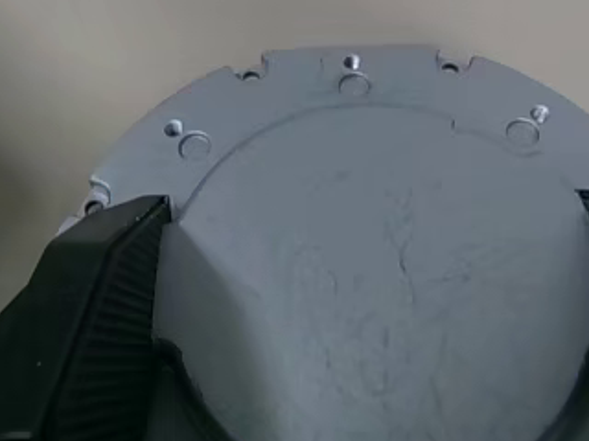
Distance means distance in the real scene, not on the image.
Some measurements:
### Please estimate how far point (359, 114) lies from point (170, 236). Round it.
0.03 m

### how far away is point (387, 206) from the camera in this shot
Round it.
0.09 m

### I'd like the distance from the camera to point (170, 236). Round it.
0.09 m

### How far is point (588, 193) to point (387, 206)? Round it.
0.03 m

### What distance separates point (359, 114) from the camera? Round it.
0.10 m

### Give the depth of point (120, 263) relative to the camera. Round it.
0.08 m

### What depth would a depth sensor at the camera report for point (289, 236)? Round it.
0.09 m

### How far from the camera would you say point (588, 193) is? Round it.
0.10 m

